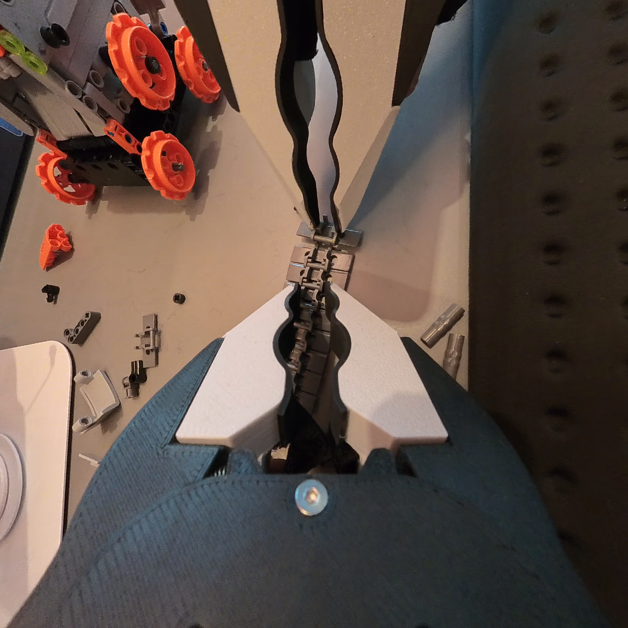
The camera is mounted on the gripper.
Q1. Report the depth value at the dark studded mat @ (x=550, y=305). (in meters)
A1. It's about 0.106m away.

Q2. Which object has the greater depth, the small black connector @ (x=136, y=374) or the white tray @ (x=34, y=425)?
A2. the white tray

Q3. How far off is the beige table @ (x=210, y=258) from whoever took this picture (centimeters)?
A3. About 18.7cm from the camera.

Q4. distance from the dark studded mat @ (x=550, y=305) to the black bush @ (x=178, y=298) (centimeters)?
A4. Just about 21.1cm.

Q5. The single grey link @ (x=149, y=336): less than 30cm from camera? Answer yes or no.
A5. yes

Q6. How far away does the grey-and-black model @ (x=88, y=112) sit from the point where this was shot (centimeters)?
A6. Somewhere near 15.0cm.

